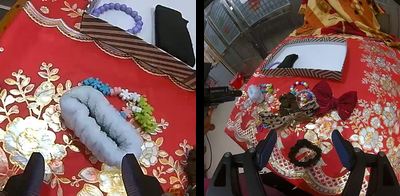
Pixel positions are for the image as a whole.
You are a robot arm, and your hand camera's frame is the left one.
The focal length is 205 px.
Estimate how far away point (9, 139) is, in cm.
19.3
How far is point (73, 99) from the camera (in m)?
0.172
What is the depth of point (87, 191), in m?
0.191
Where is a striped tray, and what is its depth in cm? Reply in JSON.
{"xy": [150, 52], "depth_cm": 22.0}
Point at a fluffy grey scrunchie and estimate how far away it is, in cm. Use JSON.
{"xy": [101, 122], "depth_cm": 16.9}
